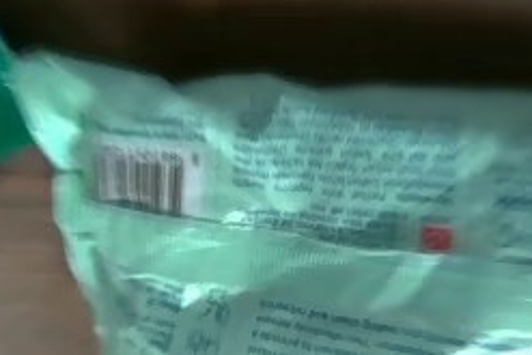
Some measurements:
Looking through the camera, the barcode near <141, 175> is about 0.14 meters away.
